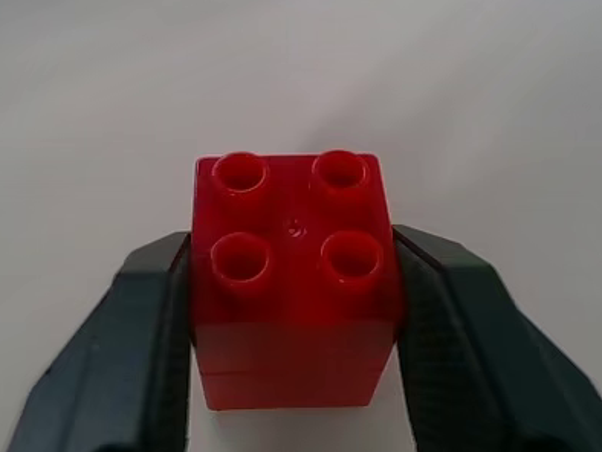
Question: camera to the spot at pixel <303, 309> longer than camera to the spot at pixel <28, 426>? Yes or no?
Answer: yes

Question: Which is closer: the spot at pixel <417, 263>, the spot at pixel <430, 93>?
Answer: the spot at pixel <417, 263>

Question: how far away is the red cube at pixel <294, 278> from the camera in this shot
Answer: 8.5 cm

